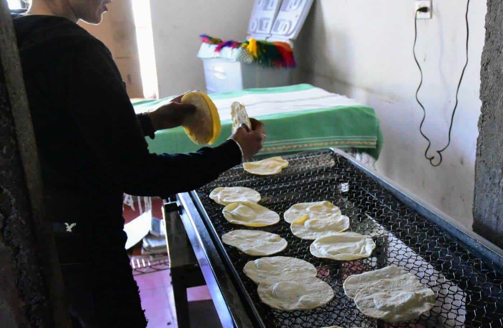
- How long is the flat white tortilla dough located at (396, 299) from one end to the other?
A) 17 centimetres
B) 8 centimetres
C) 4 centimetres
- A
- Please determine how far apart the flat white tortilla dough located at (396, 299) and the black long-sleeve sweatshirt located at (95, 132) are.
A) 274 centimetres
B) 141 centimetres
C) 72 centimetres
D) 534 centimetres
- C
